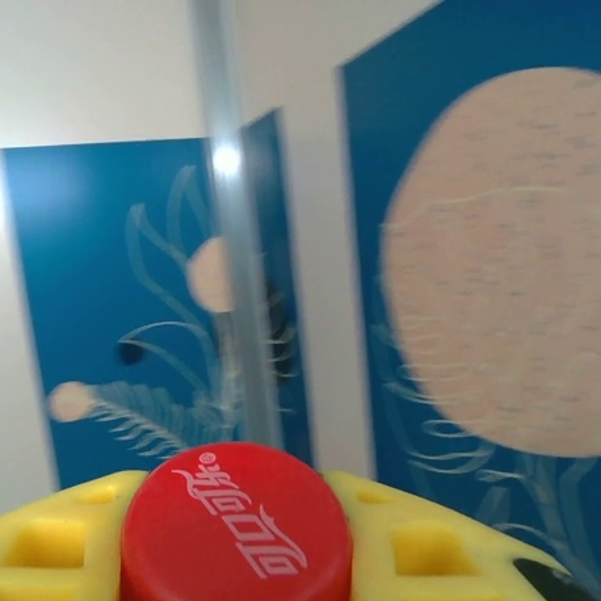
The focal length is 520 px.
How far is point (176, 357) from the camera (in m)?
0.676
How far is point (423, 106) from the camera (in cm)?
36.9
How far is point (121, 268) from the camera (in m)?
0.643
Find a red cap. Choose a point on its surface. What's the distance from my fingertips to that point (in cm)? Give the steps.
Where the fingertips would meet: pixel (234, 499), depth ≈ 9.4 cm
Red cap: pixel (236, 541), depth ≈ 6.3 cm
Forward = object depth - fingertip depth = 6.3 - 9.4 = -3.1 cm
Right of the fingertips ≈ 0.0 cm
Down from the fingertips ≈ -0.6 cm
Total distance = √(forward² + right² + down²) = √((-3.1)² + 0.0² + (-0.6)²) = 3.2 cm
